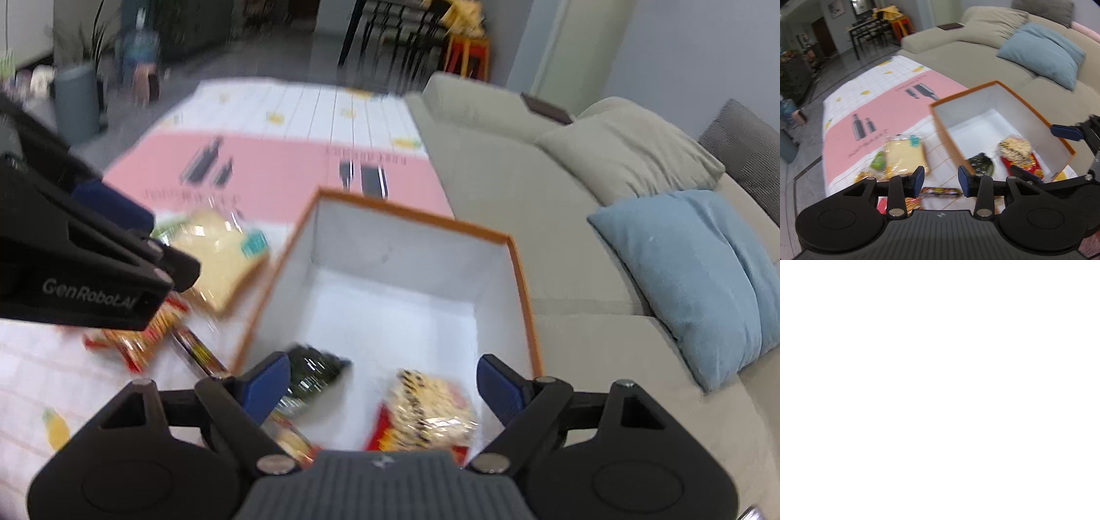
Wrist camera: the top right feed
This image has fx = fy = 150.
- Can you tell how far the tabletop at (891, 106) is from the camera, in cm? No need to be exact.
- 57 centimeters
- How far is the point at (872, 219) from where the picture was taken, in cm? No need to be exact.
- 5 centimeters
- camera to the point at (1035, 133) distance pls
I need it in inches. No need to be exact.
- 13 inches
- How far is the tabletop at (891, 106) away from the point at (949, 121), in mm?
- 278 millimeters
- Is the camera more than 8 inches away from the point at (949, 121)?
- Yes
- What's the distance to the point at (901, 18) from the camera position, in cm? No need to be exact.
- 206 centimeters
